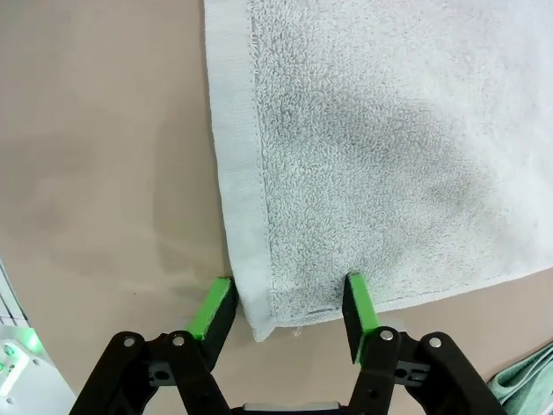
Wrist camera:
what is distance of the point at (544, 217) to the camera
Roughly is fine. 158 millimeters.
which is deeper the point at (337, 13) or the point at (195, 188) The point at (195, 188) is more distant.
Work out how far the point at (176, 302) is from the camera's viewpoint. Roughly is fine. That's 148 millimeters.
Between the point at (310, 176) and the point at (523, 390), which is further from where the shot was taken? It's the point at (523, 390).
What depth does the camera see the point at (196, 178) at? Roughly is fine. It's roughly 126 millimeters from the lens.
